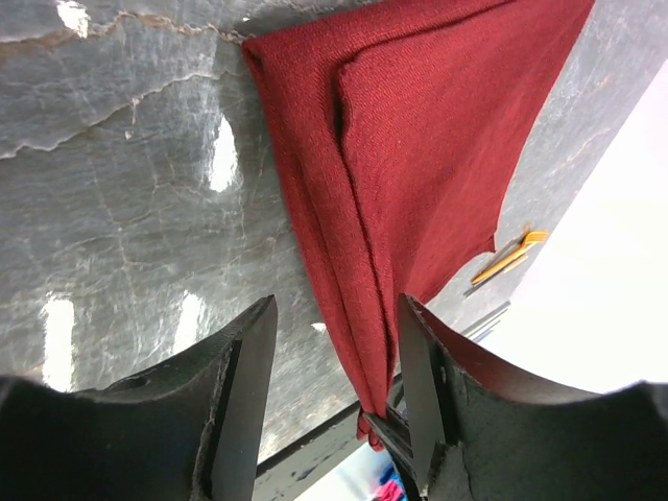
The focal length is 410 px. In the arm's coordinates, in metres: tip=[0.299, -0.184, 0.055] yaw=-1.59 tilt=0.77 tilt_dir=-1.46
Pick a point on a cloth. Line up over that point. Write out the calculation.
Cloth: pixel (402, 104)
Going straight down, the gripper lands at: (255, 237)
Error right in the picture ≈ 0.075 m
Error up in the picture ≈ 0.038 m
Picture right, in the arm's axes = (cos(yaw), sin(yaw)) = (cos(-1.59), sin(-1.59)) = (-0.019, -1.000)
Picture up, in the arm's axes = (-sin(yaw), cos(yaw)) = (1.000, -0.019)
Move = error right · picture right + error up · picture up = 0.075 · (-0.019, -1.000) + 0.038 · (1.000, -0.019) = (0.037, -0.076) m
New position = tip + move = (0.299, -0.184) + (0.037, -0.076) = (0.336, -0.260) m
Length of the move = √(0.037² + (-0.076)²) = 0.085 m
Already lined up (within 0.02 m)? 0.085 ≥ 0.02, so no
